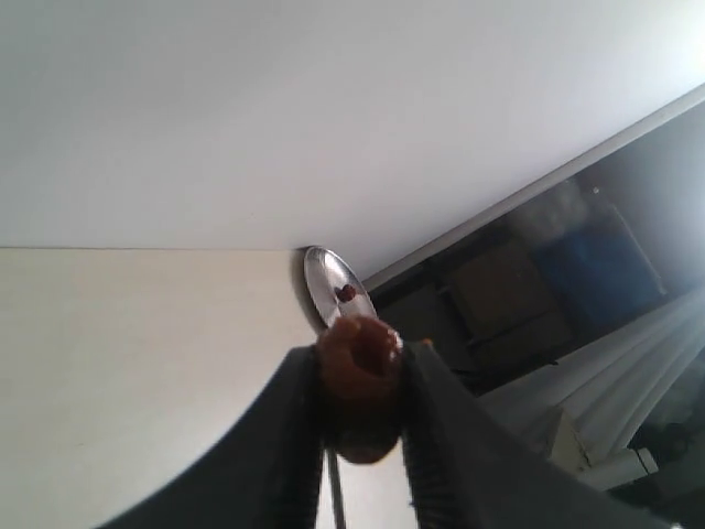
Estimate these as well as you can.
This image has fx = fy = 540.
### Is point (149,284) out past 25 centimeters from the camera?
yes

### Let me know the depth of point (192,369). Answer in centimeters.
Roughly 51.1 centimeters from the viewpoint.

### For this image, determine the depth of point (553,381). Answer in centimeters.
Maybe 195.6 centimeters.

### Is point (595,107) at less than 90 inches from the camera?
yes

